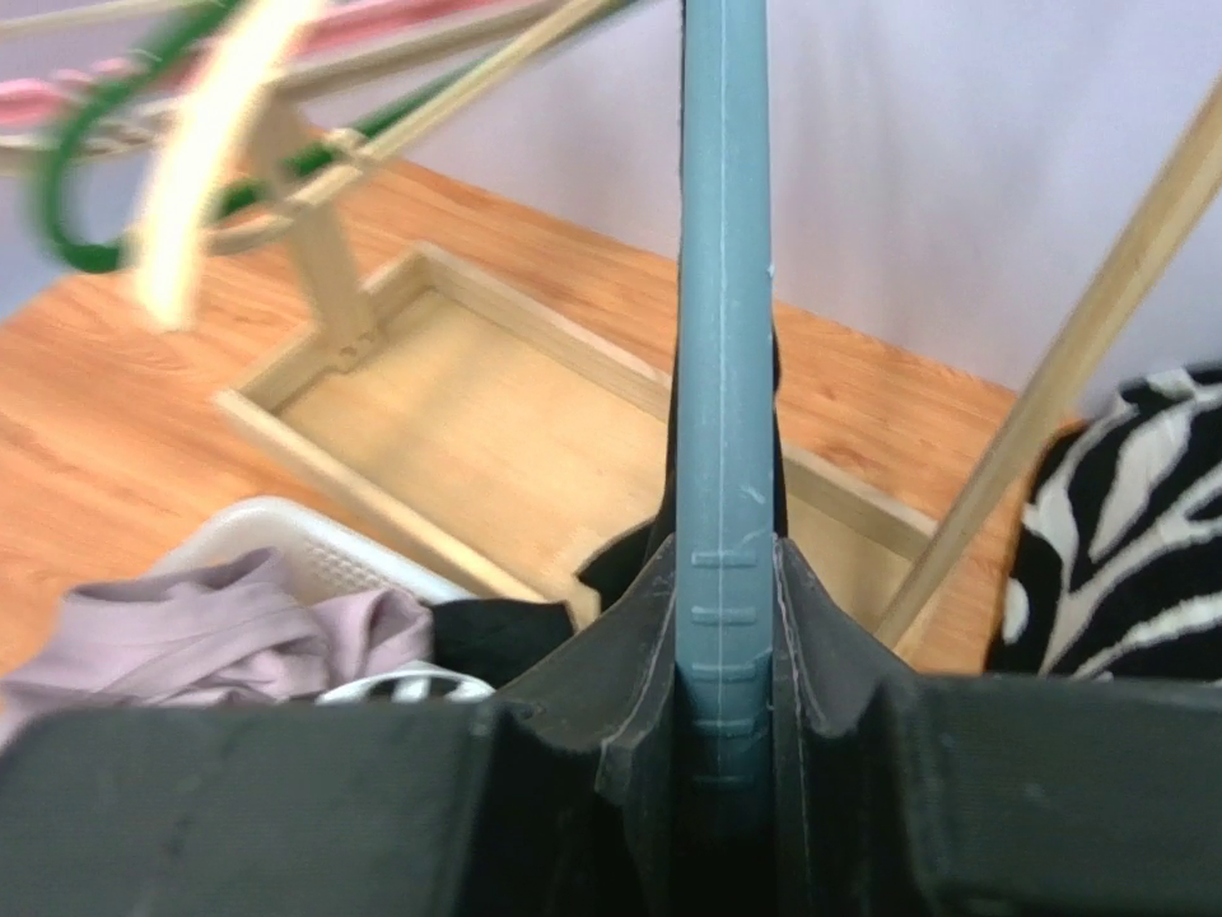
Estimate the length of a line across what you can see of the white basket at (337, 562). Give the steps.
True size ≈ 16.6 cm
Opposite edges: (196, 531), (448, 580)
Size in pixels = sqrt((448 - 196)^2 + (580 - 531)^2) = 257 px
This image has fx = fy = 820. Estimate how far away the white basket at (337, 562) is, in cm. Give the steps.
Distance from the camera = focal length * true size / size in pixels = 820 * 16.6 / 257 = 53.0 cm
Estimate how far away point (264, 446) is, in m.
0.658
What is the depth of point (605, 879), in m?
0.062
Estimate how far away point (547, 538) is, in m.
0.660
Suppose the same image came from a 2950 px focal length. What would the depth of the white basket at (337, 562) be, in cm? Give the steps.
Distance from the camera = focal length * true size / size in pixels = 2950 * 16.6 / 257 = 190.5 cm
